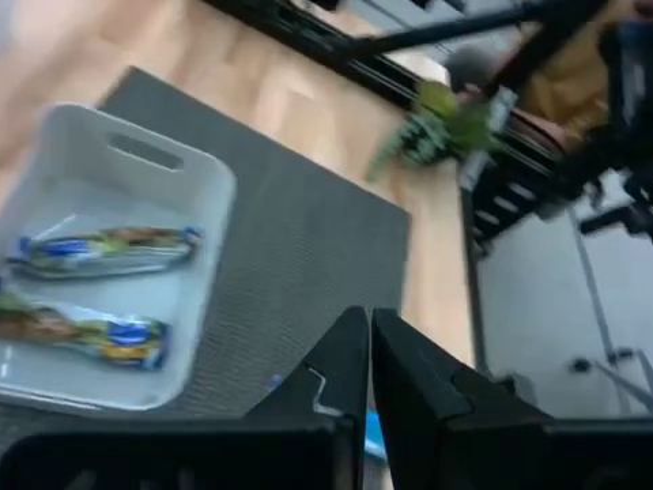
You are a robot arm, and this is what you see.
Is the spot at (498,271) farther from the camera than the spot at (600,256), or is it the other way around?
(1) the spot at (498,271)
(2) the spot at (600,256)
(2) the spot at (600,256)
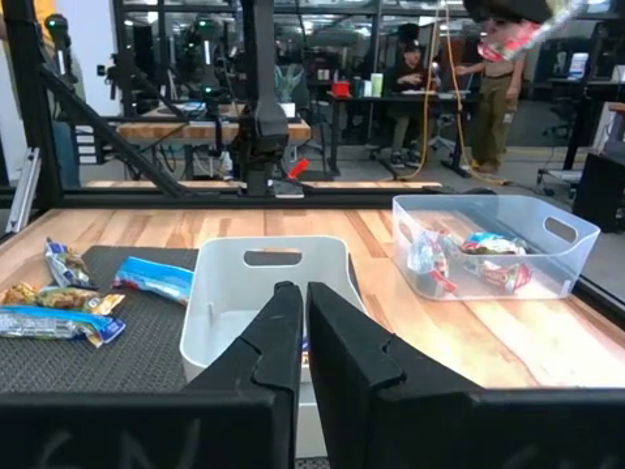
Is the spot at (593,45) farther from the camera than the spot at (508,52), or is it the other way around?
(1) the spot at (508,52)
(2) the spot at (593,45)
(2) the spot at (593,45)
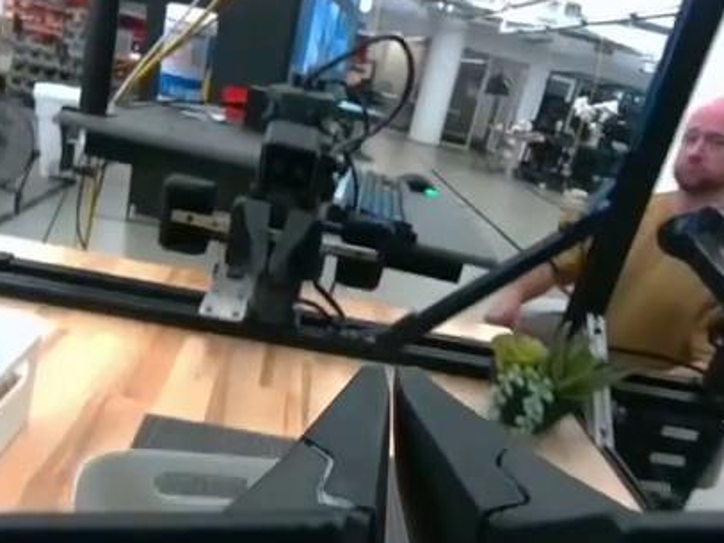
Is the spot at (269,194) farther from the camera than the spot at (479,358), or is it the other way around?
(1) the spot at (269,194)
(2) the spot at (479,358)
(2) the spot at (479,358)
